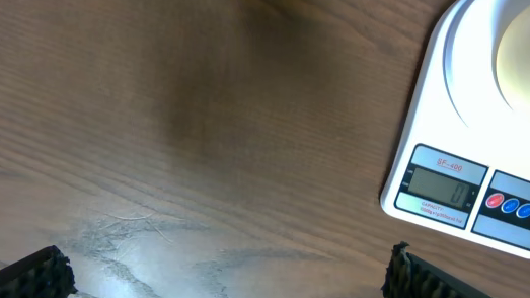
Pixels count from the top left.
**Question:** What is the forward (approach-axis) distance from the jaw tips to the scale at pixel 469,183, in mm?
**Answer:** 157mm

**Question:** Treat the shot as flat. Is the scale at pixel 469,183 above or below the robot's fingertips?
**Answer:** above

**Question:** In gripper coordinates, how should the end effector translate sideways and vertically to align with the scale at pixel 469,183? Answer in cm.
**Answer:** right 19.4cm, then down 6.5cm

